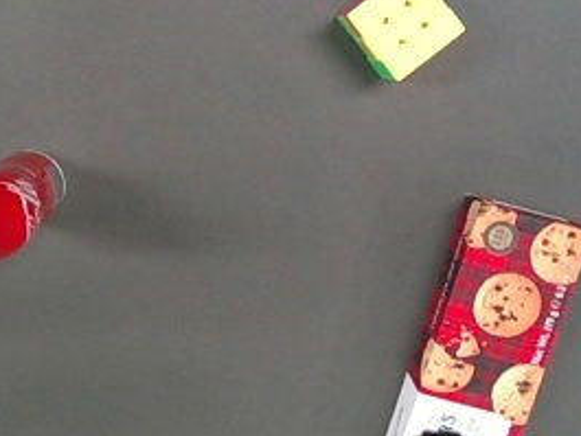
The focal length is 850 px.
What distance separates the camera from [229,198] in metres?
0.62

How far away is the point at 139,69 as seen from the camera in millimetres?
594

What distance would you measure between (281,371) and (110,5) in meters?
0.30

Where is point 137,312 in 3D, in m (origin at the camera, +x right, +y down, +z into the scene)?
(-0.116, 0.070, 0.635)

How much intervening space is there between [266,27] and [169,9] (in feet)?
0.23

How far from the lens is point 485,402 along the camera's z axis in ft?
2.09

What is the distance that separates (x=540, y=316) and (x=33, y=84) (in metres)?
0.40

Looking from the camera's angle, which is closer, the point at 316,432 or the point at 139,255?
the point at 139,255

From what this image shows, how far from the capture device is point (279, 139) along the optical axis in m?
0.62

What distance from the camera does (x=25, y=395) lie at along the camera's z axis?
0.64 metres

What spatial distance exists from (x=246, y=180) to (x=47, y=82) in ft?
0.53

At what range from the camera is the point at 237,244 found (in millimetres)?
631

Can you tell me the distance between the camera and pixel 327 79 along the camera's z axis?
2.000 ft

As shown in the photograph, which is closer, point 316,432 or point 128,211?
point 128,211

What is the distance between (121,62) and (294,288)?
0.21m

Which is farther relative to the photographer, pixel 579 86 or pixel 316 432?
pixel 316 432

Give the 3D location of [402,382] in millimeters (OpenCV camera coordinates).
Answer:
(84, 125, 668)

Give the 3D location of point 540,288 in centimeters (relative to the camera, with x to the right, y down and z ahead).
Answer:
(17.5, 4.9, 62.1)

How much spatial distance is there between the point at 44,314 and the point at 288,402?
197mm

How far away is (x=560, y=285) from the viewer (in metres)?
0.62

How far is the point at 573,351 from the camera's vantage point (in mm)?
676
